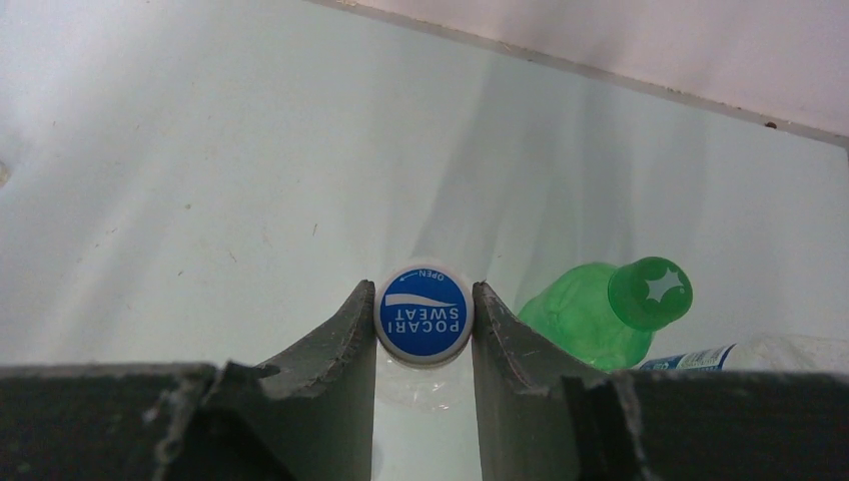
### Suppose this photo were printed on window glass so it reads correctly from indoors. Seen from outdoors, is the bottle located at (600, 311) to the right or left of the blue cap located at (422, 303)?
Left.

### If a box is put right beside the bottle located at (600, 311) on its left-hand side in the picture, is it horizontally closer to the blue cap located at (422, 303) than the bottle located at (600, 311) is?
Yes.

